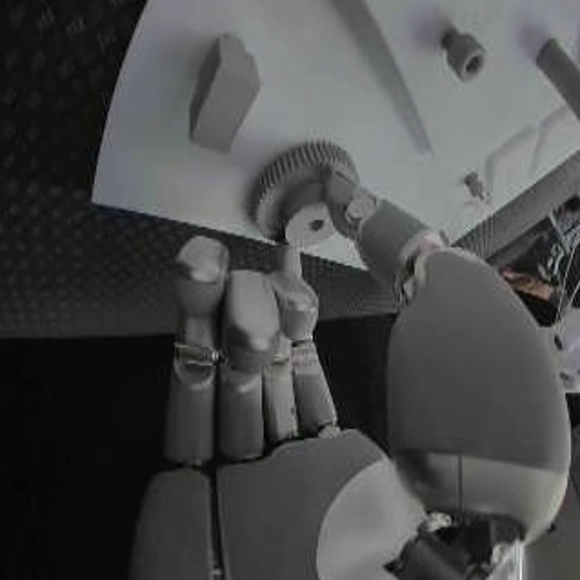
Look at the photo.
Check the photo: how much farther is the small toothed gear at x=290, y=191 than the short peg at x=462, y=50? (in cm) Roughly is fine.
Something like 7 centimeters.
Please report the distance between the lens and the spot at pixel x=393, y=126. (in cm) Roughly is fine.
It's roughly 11 centimeters from the lens.
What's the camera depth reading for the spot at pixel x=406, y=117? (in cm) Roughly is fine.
It's roughly 11 centimeters from the lens.
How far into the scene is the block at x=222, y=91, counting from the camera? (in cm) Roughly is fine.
5 centimeters, roughly.
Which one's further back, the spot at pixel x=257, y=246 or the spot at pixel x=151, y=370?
The spot at pixel x=151, y=370.
